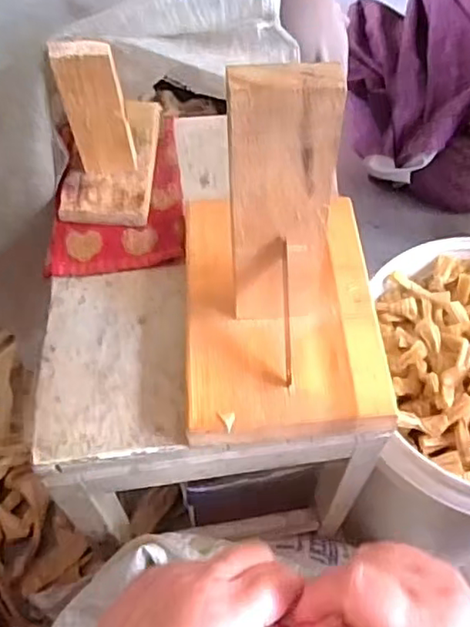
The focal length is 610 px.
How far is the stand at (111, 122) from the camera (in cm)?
49.8
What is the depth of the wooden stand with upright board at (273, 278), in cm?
37.3
